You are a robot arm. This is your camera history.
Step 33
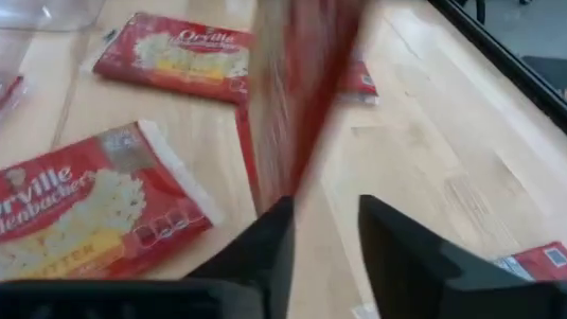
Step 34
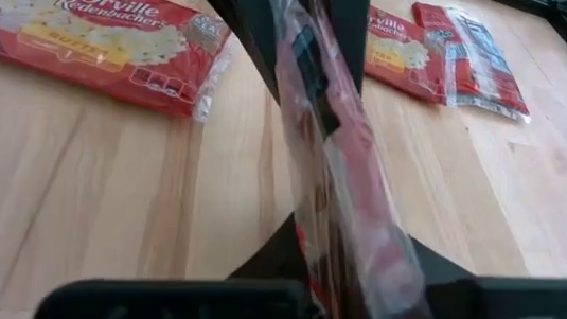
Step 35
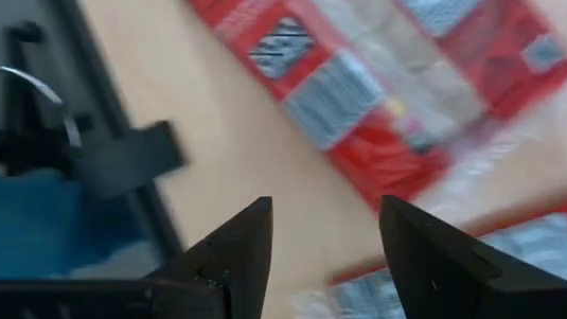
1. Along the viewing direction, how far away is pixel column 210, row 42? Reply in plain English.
Pixel column 210, row 42 sits about 159 millimetres away.
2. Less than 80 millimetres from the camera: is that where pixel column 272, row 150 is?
no
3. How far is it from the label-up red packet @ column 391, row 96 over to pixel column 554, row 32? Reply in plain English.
It comes to 74 millimetres.
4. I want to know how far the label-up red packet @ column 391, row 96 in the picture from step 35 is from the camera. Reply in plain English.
Looks like 140 millimetres.
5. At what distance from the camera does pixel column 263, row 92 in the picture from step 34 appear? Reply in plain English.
The depth is 254 millimetres.
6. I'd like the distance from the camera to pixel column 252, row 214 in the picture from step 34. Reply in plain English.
Maybe 198 millimetres.
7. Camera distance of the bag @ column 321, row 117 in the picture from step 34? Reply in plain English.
Somewhere near 73 millimetres.
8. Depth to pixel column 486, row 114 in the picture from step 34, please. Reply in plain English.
331 millimetres, roughly.
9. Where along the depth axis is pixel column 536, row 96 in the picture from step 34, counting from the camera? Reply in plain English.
Around 385 millimetres.
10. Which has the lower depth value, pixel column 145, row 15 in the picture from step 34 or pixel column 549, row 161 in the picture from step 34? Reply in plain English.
Pixel column 145, row 15 in the picture from step 34 is closest.
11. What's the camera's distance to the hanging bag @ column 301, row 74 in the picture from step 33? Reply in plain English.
Approximately 122 millimetres.
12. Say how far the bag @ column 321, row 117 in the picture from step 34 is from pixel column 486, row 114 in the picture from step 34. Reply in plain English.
Estimated: 325 millimetres.
